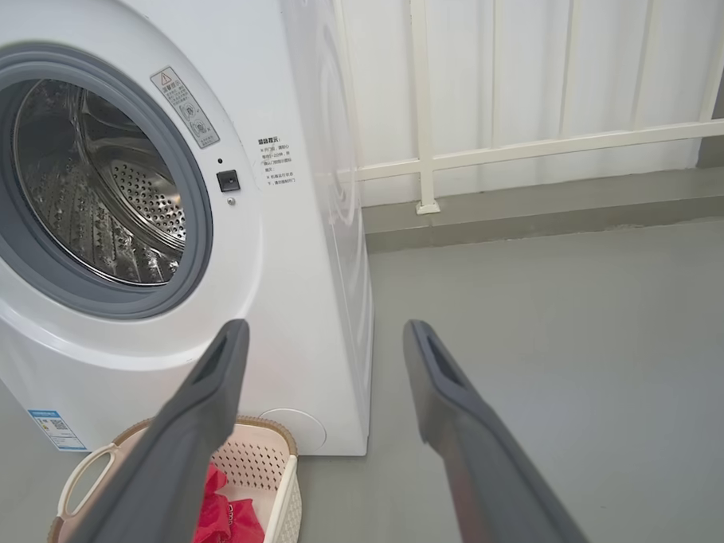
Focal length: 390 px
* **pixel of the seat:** Not in this picture
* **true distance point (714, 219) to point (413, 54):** 92.5 centimeters
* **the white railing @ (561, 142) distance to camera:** 111.6 centimeters
